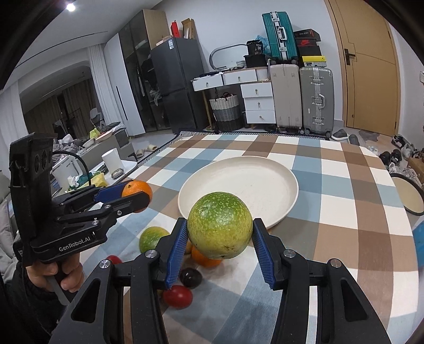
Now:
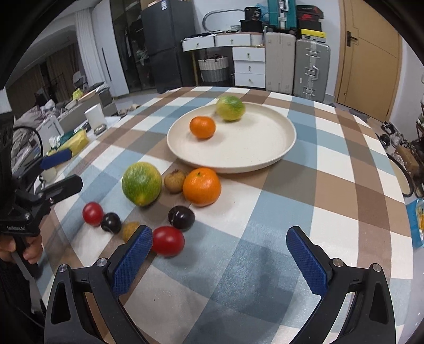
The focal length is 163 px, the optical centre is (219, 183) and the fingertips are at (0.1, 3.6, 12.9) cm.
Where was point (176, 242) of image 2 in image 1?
[185, 298]
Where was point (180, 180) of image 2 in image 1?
[190, 242]
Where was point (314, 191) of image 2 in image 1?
[314, 247]
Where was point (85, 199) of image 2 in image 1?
[106, 250]
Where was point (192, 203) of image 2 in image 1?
[199, 265]
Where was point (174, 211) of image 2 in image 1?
[183, 272]
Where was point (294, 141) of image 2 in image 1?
[296, 197]
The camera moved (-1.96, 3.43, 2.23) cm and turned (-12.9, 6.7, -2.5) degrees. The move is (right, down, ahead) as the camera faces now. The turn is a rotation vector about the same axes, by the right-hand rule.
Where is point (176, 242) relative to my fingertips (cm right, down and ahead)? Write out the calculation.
Match in image 1: (185, 298)
Lens distortion: too large to triangulate
Depth by eye ~ 12.8 cm
Right of the camera ~ -3.7 cm
Down from the camera ~ 5.0 cm
From the fingertips = (right, down, depth) - fingertips = (-3.7, 5.0, 12.8) - (0.1, 3.6, 12.9) = (-3.8, 1.4, -0.1) cm
Between the fingers? maybe
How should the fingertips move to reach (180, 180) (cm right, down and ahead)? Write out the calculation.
Match in image 1: (190, 242)
Lens distortion: too large to triangulate
Depth by eye ~ 18.0 cm
Right of the camera = (x - centre x) * depth / focal length = (180 - 219) * 18.0 / 163 = -4.3 cm
Down from the camera = (y - centre y) * depth / focal length = (180 - 183) * 18.0 / 163 = -0.3 cm
From the fingertips = (right, down, depth) - fingertips = (-4.3, -0.3, 18.0) - (0.1, 3.6, 12.9) = (-4.4, -3.9, 5.1) cm
Between the fingers? no
